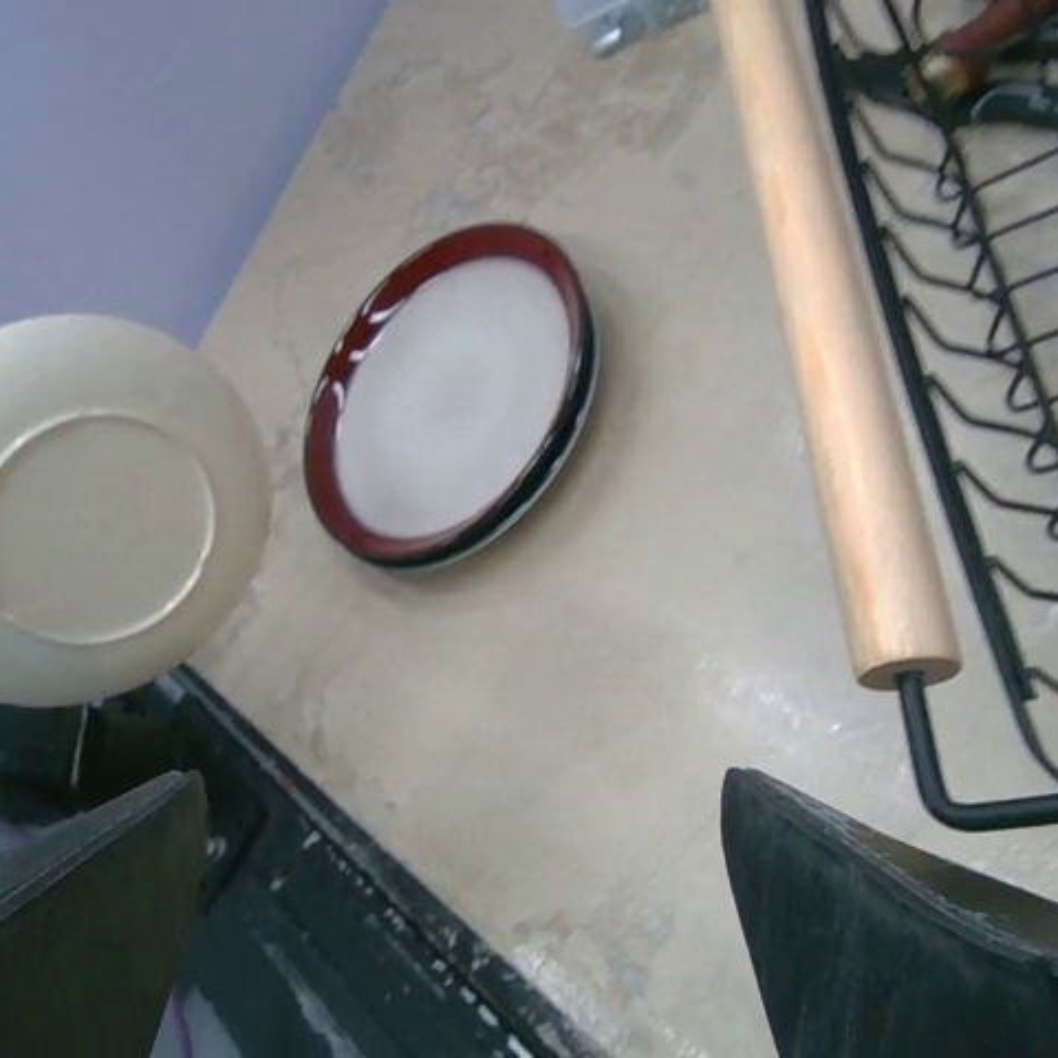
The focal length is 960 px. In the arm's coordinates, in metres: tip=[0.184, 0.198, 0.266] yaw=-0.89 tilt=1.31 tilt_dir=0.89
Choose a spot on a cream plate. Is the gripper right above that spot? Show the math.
Cream plate: pixel (71, 508)
Where the gripper would land: (931, 925)
Offset right in the image ≈ -0.200 m
Offset up in the image ≈ 0.138 m
Image right, in the arm's axes = (cos(yaw), sin(yaw)) = (cos(-0.89), sin(-0.89)) = (0.629, -0.777)
Image up, in the arm's axes = (-sin(yaw), cos(yaw)) = (0.777, 0.629)
Move = offset right · image right + offset up · image up = -0.200 · (0.629, -0.777) + 0.138 · (0.777, 0.629) = (-0.019, 0.242) m
Goal = tip + move = (0.184, 0.198) + (-0.019, 0.242) = (0.165, 0.440) m
Length of the move = √((-0.019)² + 0.242²) = 0.243 m
Lined up (within 0.02 m)? 0.243 ≥ 0.02, so no
